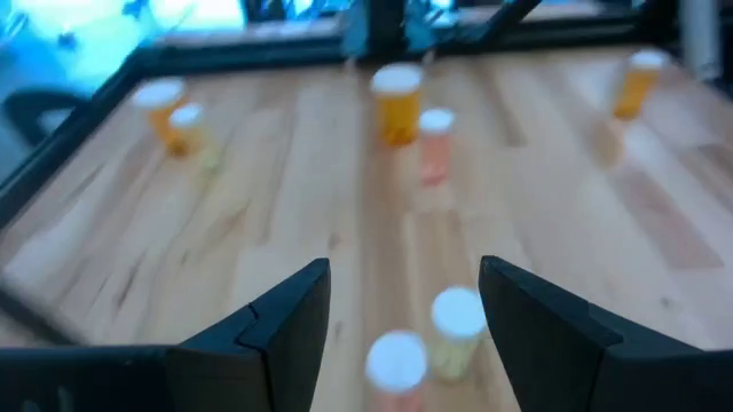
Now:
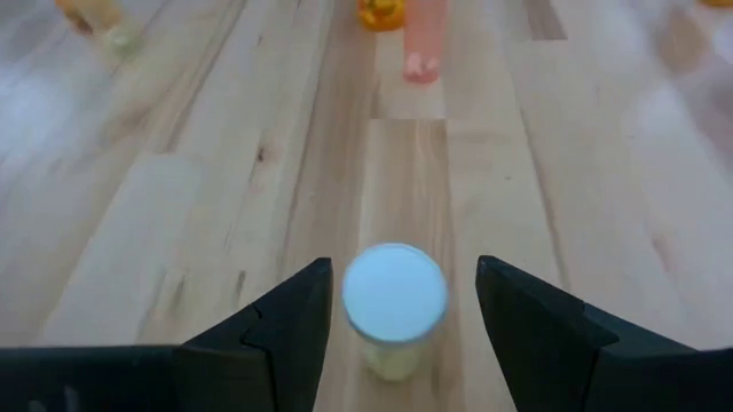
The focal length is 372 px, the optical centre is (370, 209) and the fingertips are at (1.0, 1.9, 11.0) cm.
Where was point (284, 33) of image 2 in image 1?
[330, 152]
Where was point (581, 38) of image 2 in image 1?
[538, 144]
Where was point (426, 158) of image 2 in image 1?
[448, 238]
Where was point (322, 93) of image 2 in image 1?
[366, 196]
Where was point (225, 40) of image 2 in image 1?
[286, 158]
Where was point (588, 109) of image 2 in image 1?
[549, 194]
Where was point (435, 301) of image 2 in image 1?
[478, 317]
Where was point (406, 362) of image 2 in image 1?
[460, 364]
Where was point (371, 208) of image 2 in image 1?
[417, 275]
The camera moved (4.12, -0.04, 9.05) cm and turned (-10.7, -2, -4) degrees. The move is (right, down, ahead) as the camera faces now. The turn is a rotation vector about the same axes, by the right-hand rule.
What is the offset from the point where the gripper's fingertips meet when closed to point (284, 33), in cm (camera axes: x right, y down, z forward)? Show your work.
Same point in image 1: (330, 152)
Lens distortion: small
Corrected for the turn = (330, 152) rotated by (10.7, 2, 4) degrees = (348, 76)
Parallax in x = 348 − 284 = 64 px
Pixels from centre = 348 − 370 = -22 px
Depth = (focal length × move right − pixels from centre × move ahead) ÷ parallax = (372 × 4.12 − (-22) × 9.05) ÷ 64 = (1532.64 − (-199.1)) ÷ 64 = 1731.74 ÷ 64 = 27.1 cm
Right of the camera = (x − centre x) × depth ÷ focal length = (284 − 370) × 27.1 ÷ 372 = -6.3 cm
Down from the camera = (y − centre y) × depth ÷ focal length = (33 − 209) × 27.1 ÷ 372 = -12.8 cm
From the fingertips = (right, down, depth) − fingertips = (-6.3, -12.8, 27.1) − (1.0, 1.9, 11.0) = (-7.3, -14.7, 16.1) cm
Between the fingers? no
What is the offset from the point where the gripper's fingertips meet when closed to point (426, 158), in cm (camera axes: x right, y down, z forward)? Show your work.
Same point in image 1: (448, 238)
Lens distortion: small
Corrected for the turn = (448, 238) rotated by (10.7, 2, 4) degrees = (462, 174)
Parallax in x = 462 − 426 = 36 px
Pixels from centre = 462 − 370 = 92 px
Depth = (focal length × move right − pixels from centre × move ahead) ÷ parallax = (372 × 4.12 − 92 × 9.05) ÷ 36 = (1532.64 − 832.6) ÷ 36 = 700.04 ÷ 36 = 19.4 cm
Right of the camera = (x − centre x) × depth ÷ focal length = (426 − 370) × 19.4 ÷ 372 = 2.9 cm
Down from the camera = (y − centre y) × depth ÷ focal length = (158 − 209) × 19.4 ÷ 372 = -2.7 cm
From the fingertips = (right, down, depth) − fingertips = (2.9, -2.7, 19.4) − (1.0, 1.9, 11.0) = (1.9, -4.6, 8.4) cm
Between the fingers? no
